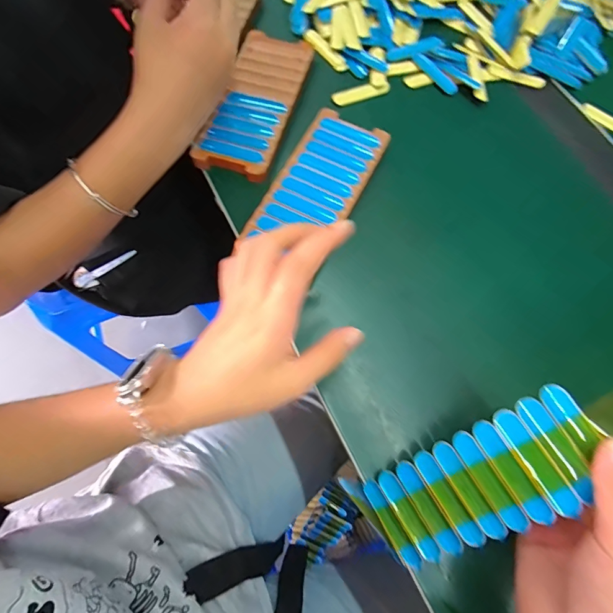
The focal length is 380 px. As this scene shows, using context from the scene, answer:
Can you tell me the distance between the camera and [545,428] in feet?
0.731

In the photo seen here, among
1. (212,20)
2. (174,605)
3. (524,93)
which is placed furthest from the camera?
(524,93)

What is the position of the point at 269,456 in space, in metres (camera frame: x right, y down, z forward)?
(-0.047, 0.193, 0.486)

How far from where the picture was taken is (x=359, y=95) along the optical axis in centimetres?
40.5

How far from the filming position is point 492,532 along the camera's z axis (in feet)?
0.782

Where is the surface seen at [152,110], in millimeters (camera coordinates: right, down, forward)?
(-117, -148, 287)

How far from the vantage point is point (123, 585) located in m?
0.319

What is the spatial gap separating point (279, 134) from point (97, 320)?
49.9 cm

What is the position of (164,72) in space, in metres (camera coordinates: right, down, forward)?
(-0.106, -0.174, 0.281)

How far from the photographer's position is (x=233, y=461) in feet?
1.514

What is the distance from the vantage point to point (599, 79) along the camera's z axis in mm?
431

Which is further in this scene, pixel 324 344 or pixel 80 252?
pixel 80 252

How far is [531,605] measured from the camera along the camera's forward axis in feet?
0.708

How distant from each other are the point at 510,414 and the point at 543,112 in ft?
1.137

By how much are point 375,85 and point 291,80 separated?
9.1 centimetres

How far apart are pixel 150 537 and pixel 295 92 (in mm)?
455

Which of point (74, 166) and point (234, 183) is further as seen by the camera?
point (234, 183)

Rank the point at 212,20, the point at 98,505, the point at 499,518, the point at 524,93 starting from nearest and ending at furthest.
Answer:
the point at 499,518 < the point at 212,20 < the point at 98,505 < the point at 524,93

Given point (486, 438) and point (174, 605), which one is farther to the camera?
point (174, 605)

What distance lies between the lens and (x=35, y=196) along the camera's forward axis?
30.3 cm

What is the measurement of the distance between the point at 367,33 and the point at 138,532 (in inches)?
22.46

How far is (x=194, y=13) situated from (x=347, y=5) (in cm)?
24.8

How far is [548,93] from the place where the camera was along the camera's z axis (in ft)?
1.342
